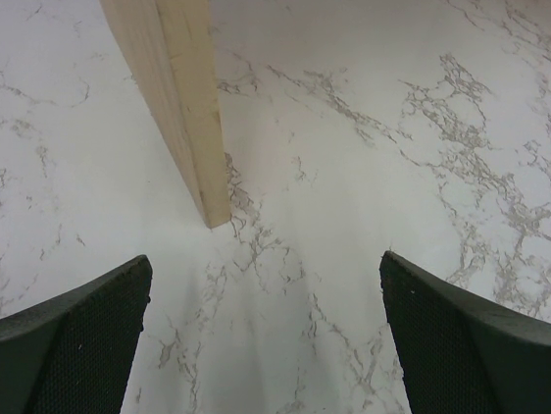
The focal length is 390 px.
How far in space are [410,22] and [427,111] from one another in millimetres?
99

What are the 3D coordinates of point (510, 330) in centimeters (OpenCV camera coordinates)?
(4.7, 2.5, 7.6)

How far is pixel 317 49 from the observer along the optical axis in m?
0.303

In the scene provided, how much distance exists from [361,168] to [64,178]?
18.9 centimetres

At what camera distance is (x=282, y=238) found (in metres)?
0.224

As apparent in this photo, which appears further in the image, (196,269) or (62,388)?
(196,269)

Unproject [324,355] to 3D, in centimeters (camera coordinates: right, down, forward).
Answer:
(2.5, 7.6, 19.4)

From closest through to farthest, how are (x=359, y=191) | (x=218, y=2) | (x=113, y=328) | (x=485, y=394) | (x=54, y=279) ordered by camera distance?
(x=485, y=394), (x=113, y=328), (x=54, y=279), (x=359, y=191), (x=218, y=2)

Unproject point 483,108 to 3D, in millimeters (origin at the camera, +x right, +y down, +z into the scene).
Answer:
(152, -72, 281)

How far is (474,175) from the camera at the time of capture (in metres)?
0.252

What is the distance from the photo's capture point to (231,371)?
0.617 feet

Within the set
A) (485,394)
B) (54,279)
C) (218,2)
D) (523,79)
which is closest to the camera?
(485,394)

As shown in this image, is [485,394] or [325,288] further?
[325,288]

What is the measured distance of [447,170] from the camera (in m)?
0.253

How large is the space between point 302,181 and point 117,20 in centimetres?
14.6

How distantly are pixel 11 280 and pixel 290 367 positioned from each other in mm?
158

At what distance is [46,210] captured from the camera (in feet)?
0.741

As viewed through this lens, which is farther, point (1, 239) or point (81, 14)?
point (81, 14)

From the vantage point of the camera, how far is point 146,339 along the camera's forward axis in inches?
7.61

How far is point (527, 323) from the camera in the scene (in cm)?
8.2

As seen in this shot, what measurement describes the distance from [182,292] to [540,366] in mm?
173

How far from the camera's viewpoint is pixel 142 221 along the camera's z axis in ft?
0.739

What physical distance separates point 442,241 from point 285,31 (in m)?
0.204
